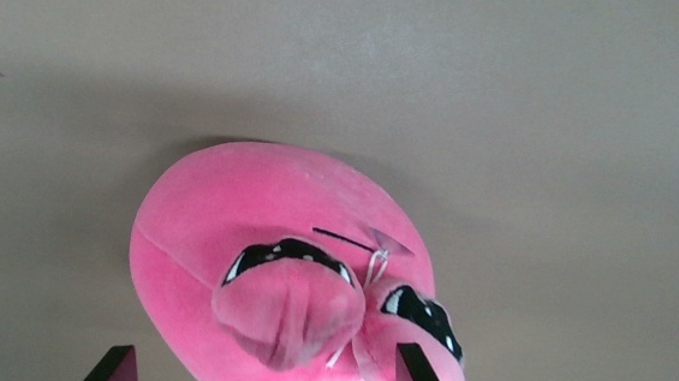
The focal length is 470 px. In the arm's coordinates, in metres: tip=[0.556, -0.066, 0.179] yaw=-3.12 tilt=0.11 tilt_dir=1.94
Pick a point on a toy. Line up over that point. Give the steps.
Toy: pixel (283, 273)
Going straight down, the gripper lands at: (266, 352)
Offset right in the image ≈ 0.007 m
Offset up in the image ≈ 0.025 m
Image right, in the arm's axes = (cos(yaw), sin(yaw)) = (cos(-3.12), sin(-3.12)) = (-1.000, -0.022)
Image up, in the arm's axes = (-sin(yaw), cos(yaw)) = (0.022, -1.000)
Move = offset right * image right + offset up * image up = 0.007 * (-1.000, -0.022) + 0.025 * (0.022, -1.000) = (-0.006, -0.025) m
Goal = tip + move = (0.556, -0.066) + (-0.006, -0.025) = (0.550, -0.091) m
Length of the move = sqrt((-0.006)^2 + (-0.025)^2) = 0.026 m
Lined up before the move (within 0.02 m)? 0.026 >= 0.02, so no
